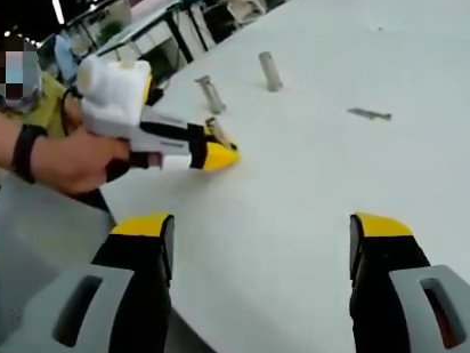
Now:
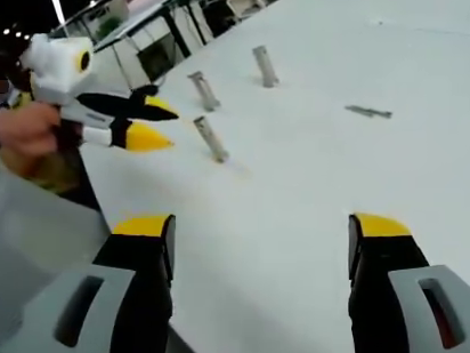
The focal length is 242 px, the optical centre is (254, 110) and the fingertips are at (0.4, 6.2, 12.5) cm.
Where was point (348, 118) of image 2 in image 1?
[350, 120]
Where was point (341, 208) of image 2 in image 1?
[343, 209]
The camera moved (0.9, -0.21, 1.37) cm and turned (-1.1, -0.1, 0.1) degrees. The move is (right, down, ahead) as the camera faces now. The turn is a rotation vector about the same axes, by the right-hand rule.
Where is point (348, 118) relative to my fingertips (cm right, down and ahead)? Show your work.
In image 1: (350, 120)
Lens distortion: small
With the camera's turn undone = (350, 120) rotated by (1.1, 0.1, -0.1) degrees = (350, 115)
Parallax in y = 115 - 118 = -3 px, too small to triangulate
Depth by eye ≈ 26.8 cm
Right of the camera ≈ 11.1 cm
Down from the camera ≈ 0.9 cm
From the fingertips = (right, down, depth) - fingertips = (11.1, 0.9, 26.8) - (0.4, 6.2, 12.5) = (10.7, -5.3, 14.3) cm
Is that point where the fingertips would close? no
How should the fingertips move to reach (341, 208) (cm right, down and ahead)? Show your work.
In image 1: (343, 209)
Lens distortion: too large to triangulate
Depth by eye ≈ 18.5 cm
Right of the camera ≈ 7.4 cm
Down from the camera ≈ 8.3 cm
From the fingertips = (right, down, depth) - fingertips = (7.4, 8.3, 18.5) - (0.4, 6.2, 12.5) = (7.0, 2.1, 6.0) cm
Is that point where the fingertips would close? no
